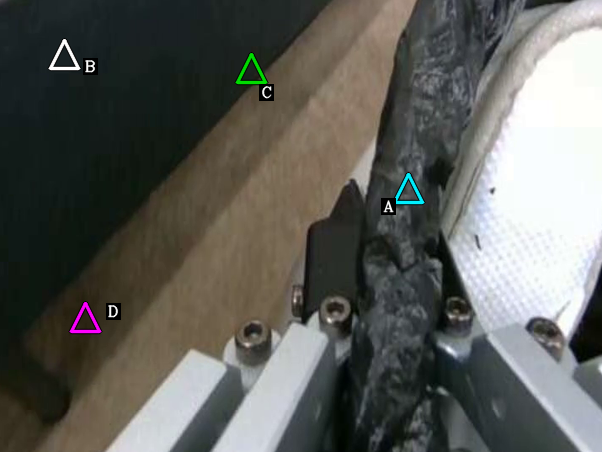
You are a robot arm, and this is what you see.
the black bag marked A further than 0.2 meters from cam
no
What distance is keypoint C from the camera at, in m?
0.32 meters
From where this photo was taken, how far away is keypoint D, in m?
0.41 meters
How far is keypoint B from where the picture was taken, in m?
0.18 meters
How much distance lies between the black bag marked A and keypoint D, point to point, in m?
0.39 meters
